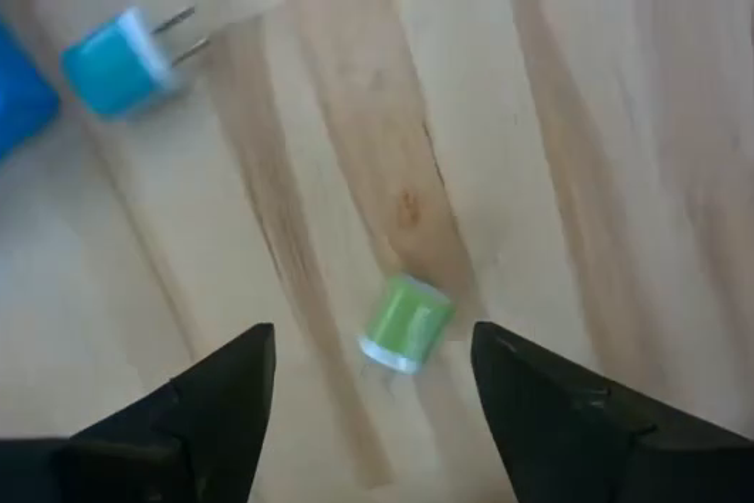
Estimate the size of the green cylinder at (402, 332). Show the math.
Physical span ~ 4.1 cm
Opposite edges: (385, 365), (427, 285)
Apparent span = sqrt((427 - 385)**2 + (365 - 285)**2) = 90 px
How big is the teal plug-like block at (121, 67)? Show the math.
Physical span ~ 3.8 cm
Opposite edges: (78, 95), (160, 44)
Apparent span = sqrt((160 - 78)**2 + (95 - 44)**2) = 97 px
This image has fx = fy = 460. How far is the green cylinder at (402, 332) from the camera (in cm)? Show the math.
Distance = focal length * physical span / apparent span = 460 * 4.1 / 90 = 21.0 cm
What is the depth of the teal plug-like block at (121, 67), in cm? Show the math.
Distance = focal length * physical span / apparent span = 460 * 3.8 / 97 = 18.0 cm
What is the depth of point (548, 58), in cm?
19.4
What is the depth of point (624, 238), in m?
0.214
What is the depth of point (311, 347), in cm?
23.1
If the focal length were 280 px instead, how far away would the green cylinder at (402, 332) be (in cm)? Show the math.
Distance = focal length * physical span / apparent span = 280 * 4.1 / 90 = 12.8 cm
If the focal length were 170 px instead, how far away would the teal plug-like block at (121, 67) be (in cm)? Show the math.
Distance = focal length * physical span / apparent span = 170 * 3.8 / 97 = 6.7 cm
